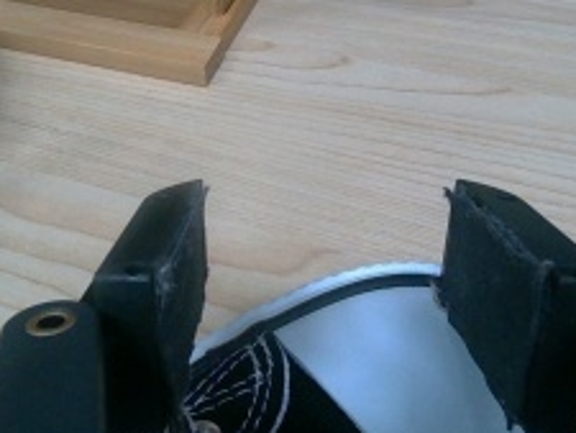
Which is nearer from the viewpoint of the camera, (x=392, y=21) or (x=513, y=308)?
(x=513, y=308)

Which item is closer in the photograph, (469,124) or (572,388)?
(572,388)

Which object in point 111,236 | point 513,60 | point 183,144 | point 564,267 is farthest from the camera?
point 513,60

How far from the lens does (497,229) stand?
8.4cm

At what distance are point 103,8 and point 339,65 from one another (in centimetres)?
10.9

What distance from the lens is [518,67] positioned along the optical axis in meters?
0.231

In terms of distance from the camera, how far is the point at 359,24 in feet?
0.817

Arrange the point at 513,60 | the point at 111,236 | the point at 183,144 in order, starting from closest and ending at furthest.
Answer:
the point at 111,236 → the point at 183,144 → the point at 513,60

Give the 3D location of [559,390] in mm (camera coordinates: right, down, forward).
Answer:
(37, 24, 77)

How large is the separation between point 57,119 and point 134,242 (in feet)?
0.482

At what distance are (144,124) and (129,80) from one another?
28mm

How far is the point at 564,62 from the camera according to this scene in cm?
23.4

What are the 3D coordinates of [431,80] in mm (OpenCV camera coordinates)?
(58, -55, 225)

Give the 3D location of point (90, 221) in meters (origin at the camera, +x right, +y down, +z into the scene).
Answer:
(-0.063, 0.002, 0.176)

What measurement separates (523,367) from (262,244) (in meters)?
0.104

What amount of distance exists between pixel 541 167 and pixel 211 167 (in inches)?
4.51

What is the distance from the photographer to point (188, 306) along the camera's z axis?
0.282ft

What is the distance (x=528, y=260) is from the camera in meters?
0.075

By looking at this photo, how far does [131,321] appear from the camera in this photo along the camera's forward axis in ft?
0.235

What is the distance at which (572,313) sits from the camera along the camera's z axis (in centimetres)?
7.2

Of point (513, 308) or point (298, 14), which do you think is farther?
point (298, 14)

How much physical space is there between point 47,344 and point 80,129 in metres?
0.155

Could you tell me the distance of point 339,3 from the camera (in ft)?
0.850
